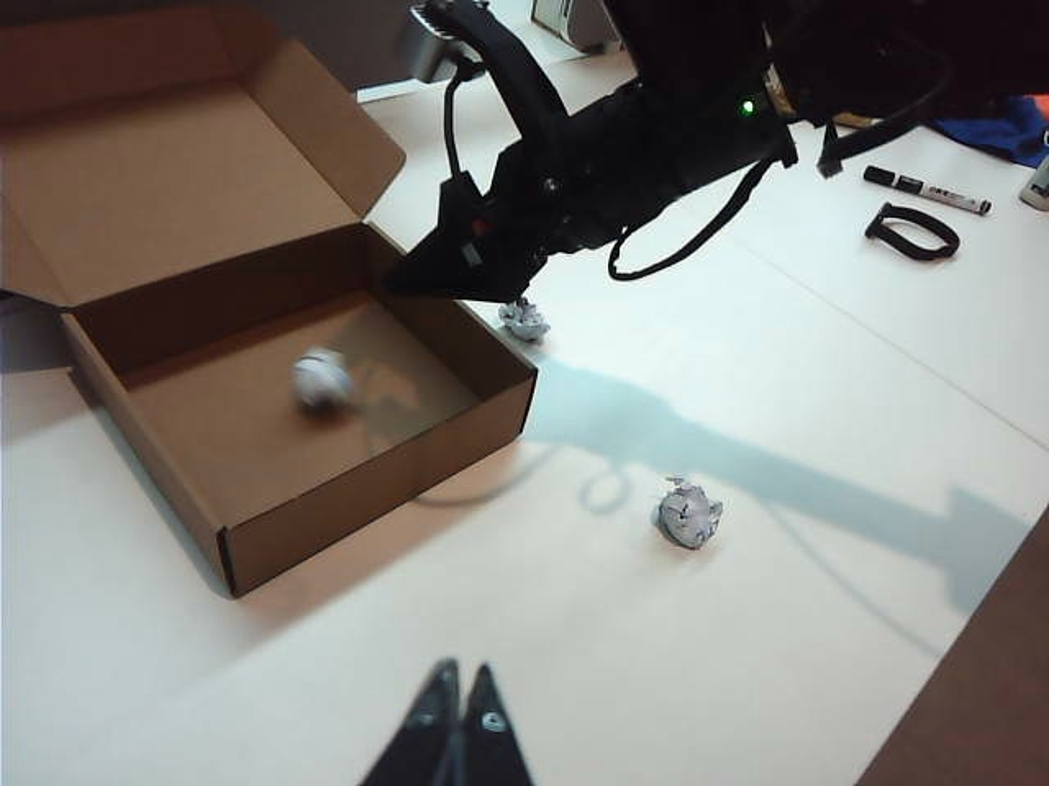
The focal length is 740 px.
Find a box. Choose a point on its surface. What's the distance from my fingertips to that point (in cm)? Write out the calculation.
Where the fingertips would meet: at (465, 693), depth ~ 9.5 cm
Box: at (194, 172), depth ~ 53.5 cm
Forward = object depth - fingertip depth = 53.5 - 9.5 = 44.0 cm
Right of the fingertips ~ -23.7 cm
Down from the fingertips ~ -19.7 cm
Straight-line distance = sqrt(forward**2 + right**2 + down**2) = sqrt(44.0**2 + (-23.7)**2 + (-19.7)**2) = 53.7 cm
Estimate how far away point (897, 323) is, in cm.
68.5
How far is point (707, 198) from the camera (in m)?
0.783
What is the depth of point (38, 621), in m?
0.370
